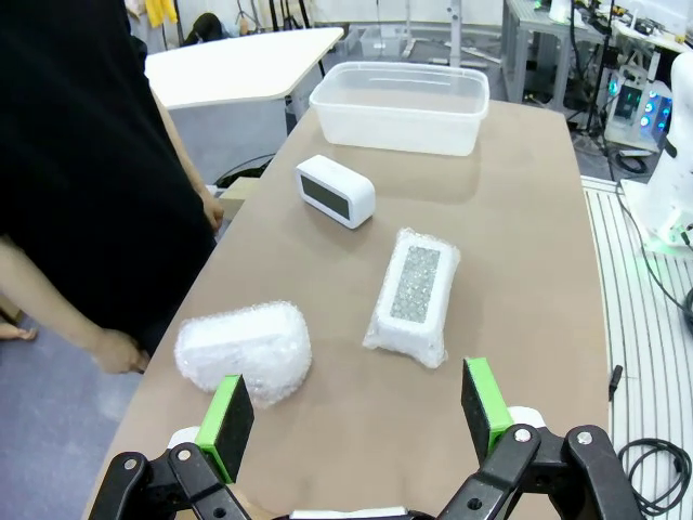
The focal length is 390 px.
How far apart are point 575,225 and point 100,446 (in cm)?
174.2

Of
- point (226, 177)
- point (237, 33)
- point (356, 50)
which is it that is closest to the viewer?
point (226, 177)

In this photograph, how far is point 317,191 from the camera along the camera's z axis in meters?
0.605

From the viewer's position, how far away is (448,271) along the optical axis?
47.2 centimetres

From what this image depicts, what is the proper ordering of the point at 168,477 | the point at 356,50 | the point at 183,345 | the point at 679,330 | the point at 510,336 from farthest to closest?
1. the point at 356,50
2. the point at 679,330
3. the point at 510,336
4. the point at 183,345
5. the point at 168,477

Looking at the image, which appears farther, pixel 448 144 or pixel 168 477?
pixel 448 144

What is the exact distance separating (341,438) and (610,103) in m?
2.556

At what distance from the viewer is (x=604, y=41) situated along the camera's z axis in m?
1.493

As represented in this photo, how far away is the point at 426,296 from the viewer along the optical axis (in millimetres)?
451

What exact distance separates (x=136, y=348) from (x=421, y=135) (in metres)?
0.668

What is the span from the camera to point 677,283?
2.012ft

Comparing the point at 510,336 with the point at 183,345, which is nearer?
the point at 183,345

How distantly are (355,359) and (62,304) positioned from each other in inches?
18.63

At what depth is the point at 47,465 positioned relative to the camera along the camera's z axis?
3.907ft

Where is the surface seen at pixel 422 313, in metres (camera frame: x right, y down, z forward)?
(0.082, 0.053, 0.437)

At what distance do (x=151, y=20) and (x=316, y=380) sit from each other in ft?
13.300

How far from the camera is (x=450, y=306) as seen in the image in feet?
1.647

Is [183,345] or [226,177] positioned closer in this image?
[183,345]

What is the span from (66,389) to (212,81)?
4.893 feet

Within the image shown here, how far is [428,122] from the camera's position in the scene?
645 mm

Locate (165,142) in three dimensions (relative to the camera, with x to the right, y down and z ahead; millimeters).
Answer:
(-335, -225, 637)

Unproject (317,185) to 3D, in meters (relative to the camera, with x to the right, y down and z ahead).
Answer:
(-0.049, -0.124, 0.596)

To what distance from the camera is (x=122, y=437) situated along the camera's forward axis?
1.373ft
